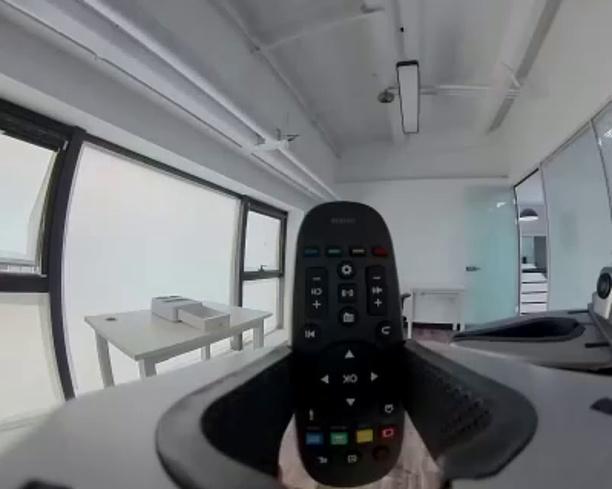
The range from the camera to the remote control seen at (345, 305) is 9.3 centimeters.
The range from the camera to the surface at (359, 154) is 395.2 centimeters.
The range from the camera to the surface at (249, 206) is 259.2 centimeters.
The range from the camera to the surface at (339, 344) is 9.0 centimeters.
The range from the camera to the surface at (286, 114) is 247.2 centimeters.
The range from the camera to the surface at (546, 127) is 163.3 centimeters.
